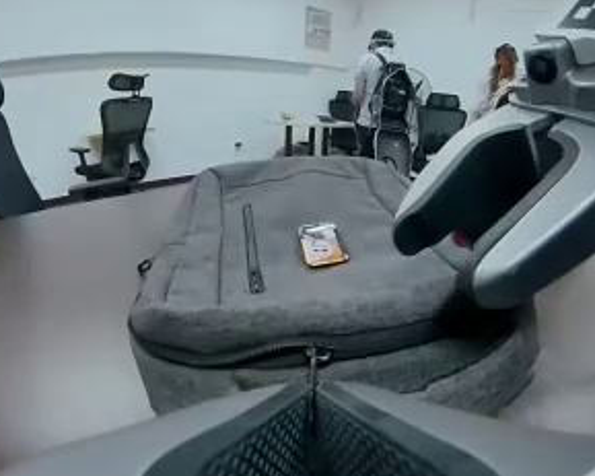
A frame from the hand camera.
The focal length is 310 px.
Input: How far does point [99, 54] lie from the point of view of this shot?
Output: Looks like 241.3 cm.
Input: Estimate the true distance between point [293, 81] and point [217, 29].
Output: Estimated: 118.5 cm.
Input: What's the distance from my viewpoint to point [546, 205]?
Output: It's roughly 10.0 cm from the lens.
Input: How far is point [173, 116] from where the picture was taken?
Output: I'd estimate 309.7 cm.
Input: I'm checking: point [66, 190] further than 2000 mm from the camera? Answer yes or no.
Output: yes
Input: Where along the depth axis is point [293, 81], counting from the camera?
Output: Close to 377.1 cm.
